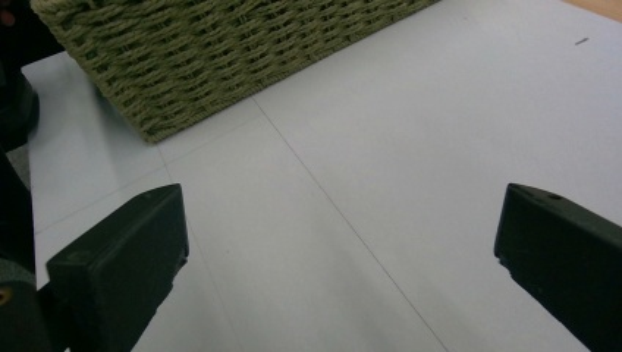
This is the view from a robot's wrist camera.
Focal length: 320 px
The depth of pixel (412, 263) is 189 millimetres.
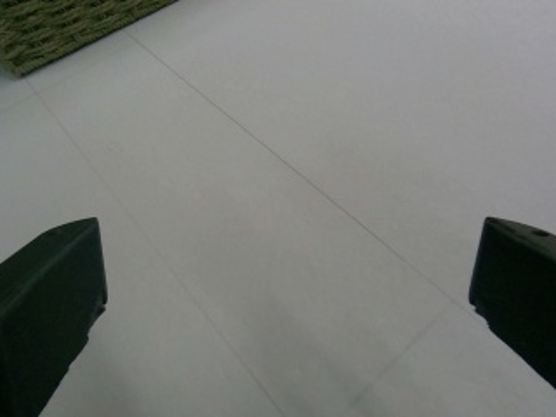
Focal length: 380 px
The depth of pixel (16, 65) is 284 millimetres.
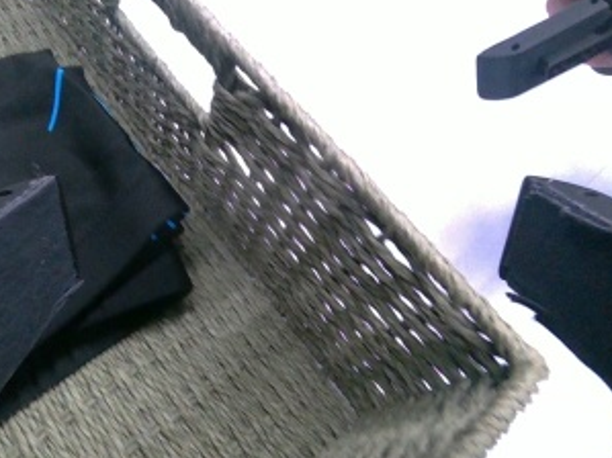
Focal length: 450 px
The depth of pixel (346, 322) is 187 millimetres.
